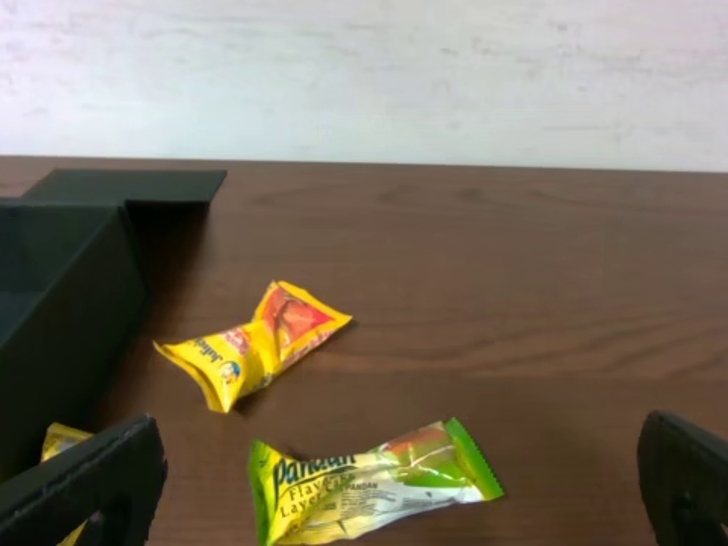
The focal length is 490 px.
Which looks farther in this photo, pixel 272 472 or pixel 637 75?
pixel 637 75

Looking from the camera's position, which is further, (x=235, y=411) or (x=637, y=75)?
(x=637, y=75)

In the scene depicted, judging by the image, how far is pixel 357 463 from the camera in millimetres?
254

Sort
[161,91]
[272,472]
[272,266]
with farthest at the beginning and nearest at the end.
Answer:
[161,91], [272,266], [272,472]

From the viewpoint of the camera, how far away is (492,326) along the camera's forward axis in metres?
0.362

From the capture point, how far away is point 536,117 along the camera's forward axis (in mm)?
574

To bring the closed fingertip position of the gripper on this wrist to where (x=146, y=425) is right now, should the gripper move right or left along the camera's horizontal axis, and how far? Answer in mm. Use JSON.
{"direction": "left", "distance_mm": 46}

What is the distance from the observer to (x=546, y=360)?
1.092 ft

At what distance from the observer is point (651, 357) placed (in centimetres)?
33.2

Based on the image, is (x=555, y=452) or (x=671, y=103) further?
(x=671, y=103)

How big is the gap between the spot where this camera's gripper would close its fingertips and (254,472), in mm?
167

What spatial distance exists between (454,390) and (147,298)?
242 millimetres

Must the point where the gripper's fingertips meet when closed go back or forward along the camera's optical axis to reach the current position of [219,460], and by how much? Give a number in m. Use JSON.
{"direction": "forward", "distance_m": 0.181}

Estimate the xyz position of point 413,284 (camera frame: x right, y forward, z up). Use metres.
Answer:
(0.041, 0.405, -0.009)

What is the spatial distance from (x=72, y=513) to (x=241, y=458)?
0.214 m

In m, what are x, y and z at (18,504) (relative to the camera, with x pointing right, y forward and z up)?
(-0.045, 0.066, -0.030)

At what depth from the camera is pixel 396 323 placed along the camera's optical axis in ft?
1.202

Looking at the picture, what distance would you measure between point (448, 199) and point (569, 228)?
0.129 meters

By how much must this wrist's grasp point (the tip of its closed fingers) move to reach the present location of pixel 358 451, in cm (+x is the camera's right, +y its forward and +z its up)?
(-0.8, 18.4, -6.6)

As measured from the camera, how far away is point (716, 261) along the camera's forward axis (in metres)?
0.428

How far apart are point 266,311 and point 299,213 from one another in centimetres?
19.4

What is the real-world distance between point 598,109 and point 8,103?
0.707m

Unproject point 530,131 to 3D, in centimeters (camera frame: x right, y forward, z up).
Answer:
(20.2, 58.4, 17.2)

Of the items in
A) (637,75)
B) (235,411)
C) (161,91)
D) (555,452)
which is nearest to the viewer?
(555,452)

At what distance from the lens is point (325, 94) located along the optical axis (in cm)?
57.8

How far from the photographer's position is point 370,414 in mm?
299

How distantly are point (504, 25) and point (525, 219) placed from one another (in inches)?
8.51
